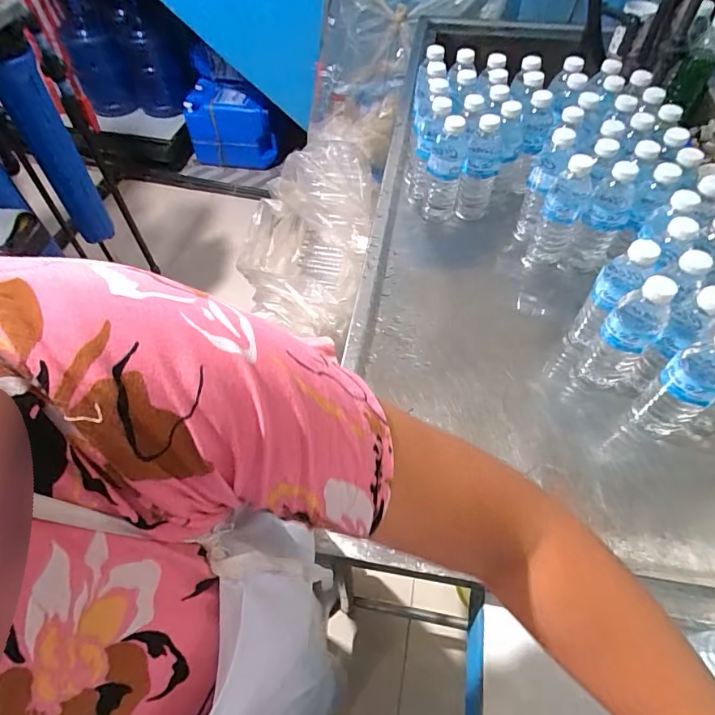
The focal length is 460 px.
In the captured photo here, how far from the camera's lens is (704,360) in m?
0.494

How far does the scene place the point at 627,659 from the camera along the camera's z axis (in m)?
0.266

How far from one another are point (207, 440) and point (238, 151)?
255.3cm

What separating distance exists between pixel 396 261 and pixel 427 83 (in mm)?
350

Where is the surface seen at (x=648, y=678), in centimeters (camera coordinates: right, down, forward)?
(16.4, 18.2, 26.3)

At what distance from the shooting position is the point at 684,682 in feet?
0.856

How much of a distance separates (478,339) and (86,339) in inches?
23.08

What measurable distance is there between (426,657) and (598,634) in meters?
1.115

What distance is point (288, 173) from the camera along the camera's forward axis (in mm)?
1312

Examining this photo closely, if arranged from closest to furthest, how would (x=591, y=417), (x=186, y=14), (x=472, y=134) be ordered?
(x=591, y=417), (x=472, y=134), (x=186, y=14)

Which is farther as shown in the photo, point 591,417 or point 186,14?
point 186,14

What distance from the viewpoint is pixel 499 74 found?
83.0 centimetres

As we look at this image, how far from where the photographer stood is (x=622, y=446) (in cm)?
60.5

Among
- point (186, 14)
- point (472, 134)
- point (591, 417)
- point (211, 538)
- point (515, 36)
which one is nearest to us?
point (211, 538)

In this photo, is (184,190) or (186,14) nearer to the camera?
(186,14)

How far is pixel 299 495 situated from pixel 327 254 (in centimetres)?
122.5

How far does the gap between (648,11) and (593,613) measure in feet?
4.821

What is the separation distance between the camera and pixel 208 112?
2383 millimetres

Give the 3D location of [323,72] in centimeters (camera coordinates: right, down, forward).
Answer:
(-13.6, -111.5, 178.9)

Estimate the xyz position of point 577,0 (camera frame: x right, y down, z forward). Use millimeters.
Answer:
(703, -1143, 1478)

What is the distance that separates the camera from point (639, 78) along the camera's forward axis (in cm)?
81.6

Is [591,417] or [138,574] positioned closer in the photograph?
[138,574]

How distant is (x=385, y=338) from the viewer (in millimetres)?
689
